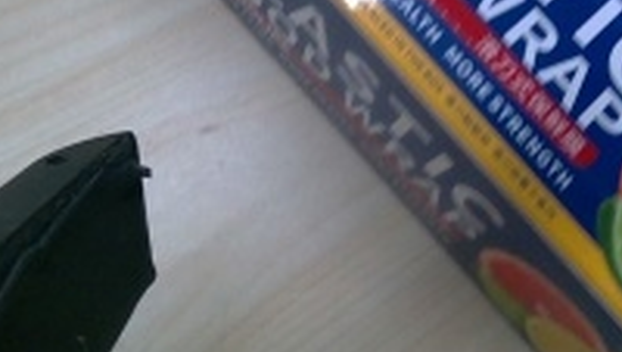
So how far away from us is the box located at (474,54) in this picture? No need to be exact.

4 inches

So how far away from us is the surface at (181,325) in this picture? No need to be exact.

6 inches

So how far away from us is the surface at (558,238) in this picture? No need to be exact.

4 inches

So how far away from us is the surface at (601,138) in this picture? No need to be exact.

4 inches

So how far away from us is the surface at (561,129) in this picture? No need to be exact.

4 inches

So how far away from us is the surface at (66,1) in this picture? No need to be exact.

6 inches

